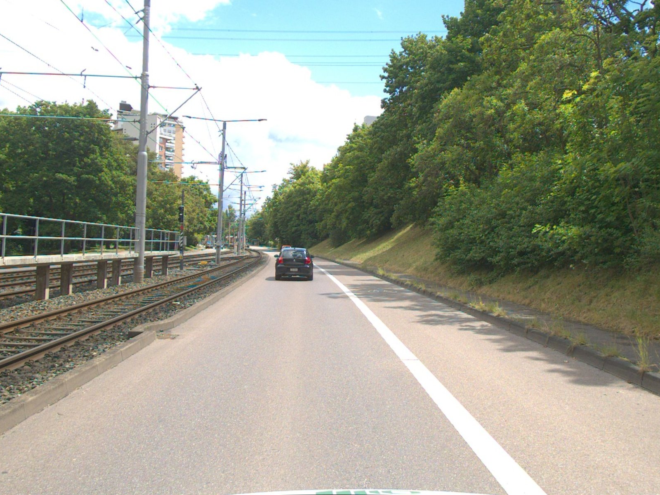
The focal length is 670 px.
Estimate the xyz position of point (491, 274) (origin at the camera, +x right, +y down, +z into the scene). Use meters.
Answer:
(5.07, 0.82, 20.85)

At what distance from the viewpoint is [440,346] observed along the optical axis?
409 inches

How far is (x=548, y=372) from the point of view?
8359 millimetres

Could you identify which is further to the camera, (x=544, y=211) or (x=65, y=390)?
(x=544, y=211)

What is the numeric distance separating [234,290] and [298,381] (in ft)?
49.6

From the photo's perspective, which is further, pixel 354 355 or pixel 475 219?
pixel 475 219

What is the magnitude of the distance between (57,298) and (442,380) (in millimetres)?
13342

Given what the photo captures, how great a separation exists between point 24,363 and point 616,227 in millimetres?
11996

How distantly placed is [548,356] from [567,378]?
62.5 inches

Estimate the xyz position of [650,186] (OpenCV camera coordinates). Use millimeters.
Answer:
(6173, -1118, 12792)

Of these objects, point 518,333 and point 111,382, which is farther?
point 518,333

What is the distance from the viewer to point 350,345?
10659 mm

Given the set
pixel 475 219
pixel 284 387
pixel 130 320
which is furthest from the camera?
pixel 475 219

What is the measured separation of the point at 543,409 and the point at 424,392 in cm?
128

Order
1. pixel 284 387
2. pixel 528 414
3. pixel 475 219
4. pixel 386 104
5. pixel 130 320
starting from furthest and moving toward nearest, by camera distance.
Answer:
pixel 386 104 > pixel 475 219 > pixel 130 320 > pixel 284 387 > pixel 528 414

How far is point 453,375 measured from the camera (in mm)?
8194

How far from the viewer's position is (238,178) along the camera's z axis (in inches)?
2062

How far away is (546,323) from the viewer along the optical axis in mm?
11340

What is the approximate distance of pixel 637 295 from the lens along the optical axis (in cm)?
1216

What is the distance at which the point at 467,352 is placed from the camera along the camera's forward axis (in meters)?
9.90

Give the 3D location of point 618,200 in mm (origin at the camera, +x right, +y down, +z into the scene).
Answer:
(5608, -877, 12890)

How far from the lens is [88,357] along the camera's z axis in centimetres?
866

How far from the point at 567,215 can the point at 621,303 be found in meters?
4.11
